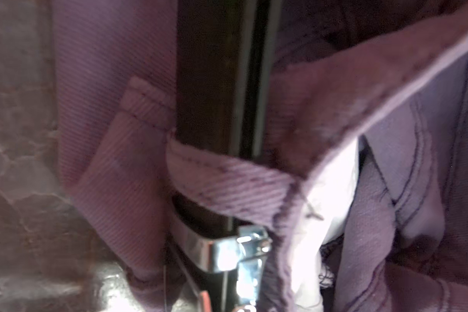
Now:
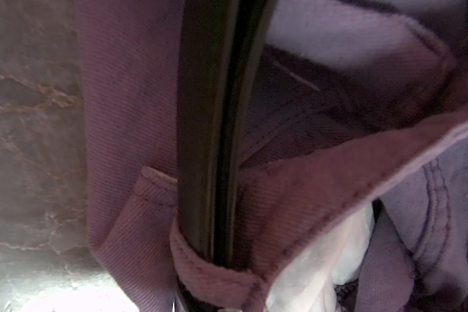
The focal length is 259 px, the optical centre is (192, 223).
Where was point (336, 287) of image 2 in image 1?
[321, 245]
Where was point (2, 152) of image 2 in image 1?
out of view
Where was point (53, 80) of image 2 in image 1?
out of view
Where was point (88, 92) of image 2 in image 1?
out of view
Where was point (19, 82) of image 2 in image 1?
out of view
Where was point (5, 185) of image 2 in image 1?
out of view
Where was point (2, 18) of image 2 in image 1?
out of view
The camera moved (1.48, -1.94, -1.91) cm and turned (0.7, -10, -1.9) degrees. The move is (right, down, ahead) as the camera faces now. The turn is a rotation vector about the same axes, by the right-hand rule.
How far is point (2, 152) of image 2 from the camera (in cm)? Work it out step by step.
Match in image 1: out of view, so can't triangulate
Depth by eye ≈ 9.7 cm
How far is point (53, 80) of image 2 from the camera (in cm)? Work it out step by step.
Match in image 1: out of view, so can't triangulate
Depth by eye ≈ 9.7 cm
